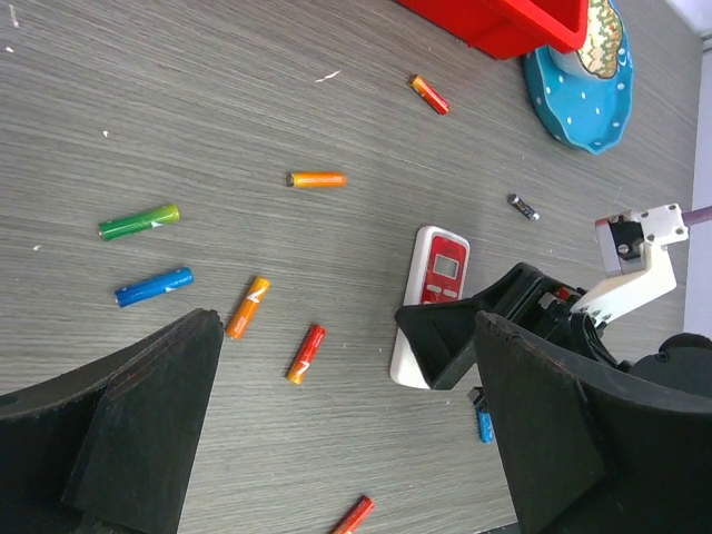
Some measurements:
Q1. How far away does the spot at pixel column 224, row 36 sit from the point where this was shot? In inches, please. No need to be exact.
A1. Somewhere near 11 inches.

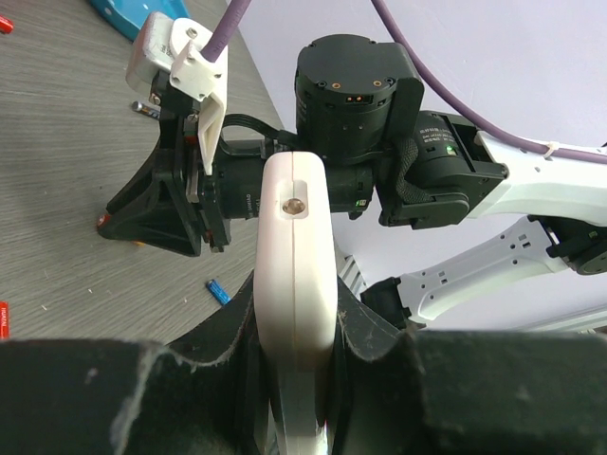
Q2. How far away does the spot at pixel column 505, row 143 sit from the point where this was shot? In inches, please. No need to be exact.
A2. Somewhere near 11 inches.

